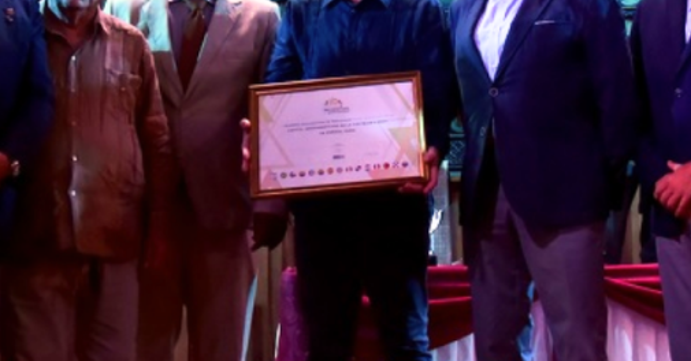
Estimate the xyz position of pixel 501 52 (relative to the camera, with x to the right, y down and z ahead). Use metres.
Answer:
(0.39, -0.32, 2.77)

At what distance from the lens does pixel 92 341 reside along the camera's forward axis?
2.90 metres

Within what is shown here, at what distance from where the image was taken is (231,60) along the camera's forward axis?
10.4ft

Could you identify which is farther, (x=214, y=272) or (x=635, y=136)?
(x=214, y=272)

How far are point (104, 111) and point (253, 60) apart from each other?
1.52ft

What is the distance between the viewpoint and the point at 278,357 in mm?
3515

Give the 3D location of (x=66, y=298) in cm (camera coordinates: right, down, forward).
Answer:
(-69, 29, 288)

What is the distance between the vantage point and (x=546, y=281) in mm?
2648

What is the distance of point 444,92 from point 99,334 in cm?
107

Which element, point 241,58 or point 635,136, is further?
point 241,58

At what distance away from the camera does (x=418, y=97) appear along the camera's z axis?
9.10 ft

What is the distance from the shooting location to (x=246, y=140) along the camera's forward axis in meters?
2.96

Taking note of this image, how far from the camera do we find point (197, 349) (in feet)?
10.3

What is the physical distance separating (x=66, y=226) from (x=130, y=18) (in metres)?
0.76

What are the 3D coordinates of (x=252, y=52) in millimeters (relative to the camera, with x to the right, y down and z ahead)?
(-259, -359, 3198)

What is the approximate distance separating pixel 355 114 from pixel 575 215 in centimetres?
60

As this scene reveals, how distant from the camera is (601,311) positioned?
2638mm

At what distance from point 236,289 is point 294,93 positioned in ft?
1.99

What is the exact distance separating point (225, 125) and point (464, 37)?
0.71 metres

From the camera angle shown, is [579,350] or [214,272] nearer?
[579,350]

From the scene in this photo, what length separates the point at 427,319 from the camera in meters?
3.14
